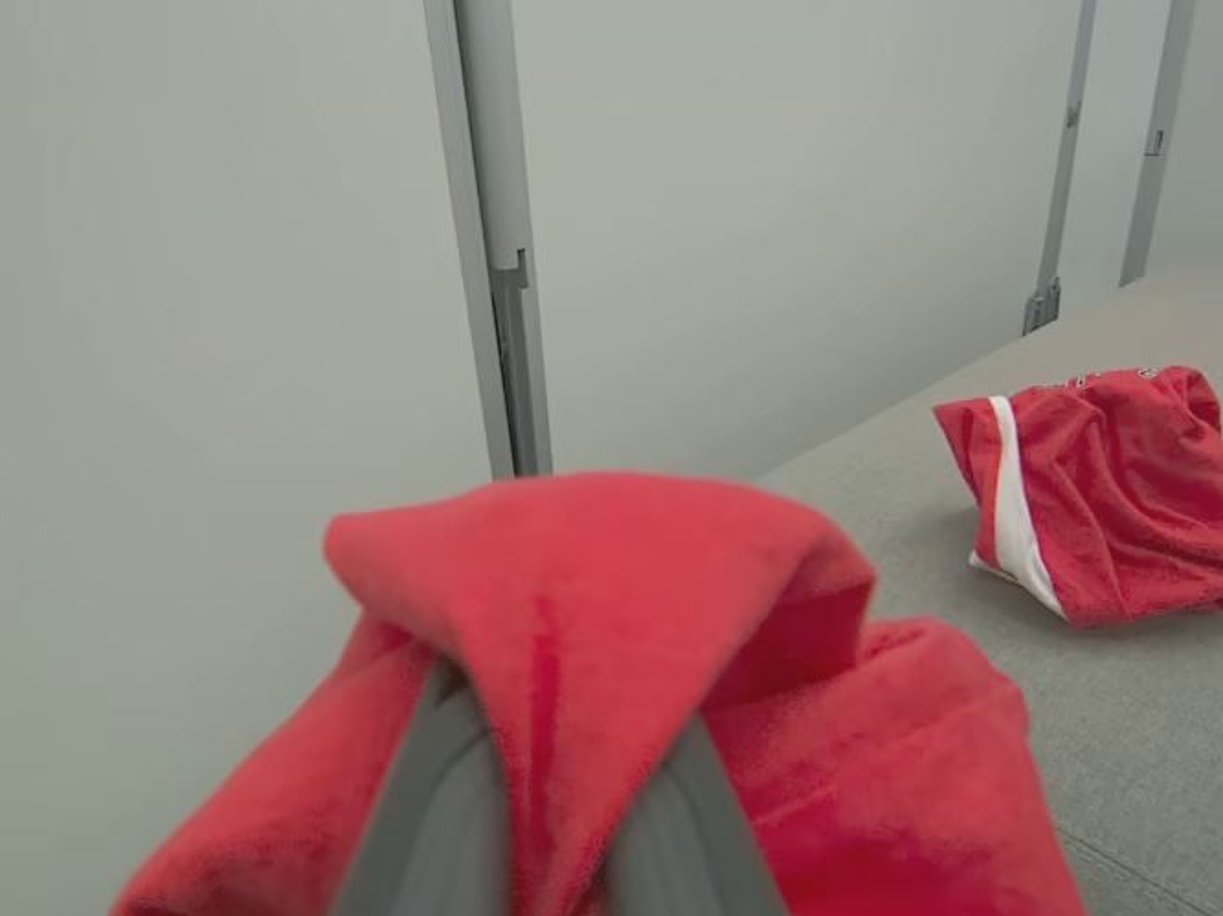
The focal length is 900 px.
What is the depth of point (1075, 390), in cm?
47.9
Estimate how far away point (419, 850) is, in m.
0.063
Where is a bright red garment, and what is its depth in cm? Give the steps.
Location: (1135, 524)
Endpoints: (1117, 371), (1164, 611)
Apparent span = √((1164 - 1117)² + (611 - 371)²) = 245 px
Real span ≈ 12.3 cm
Distance from the camera = focal length · real span / apparent span = 900 · 12.3 / 245 = 45.2 cm
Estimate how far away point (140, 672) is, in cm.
65.6
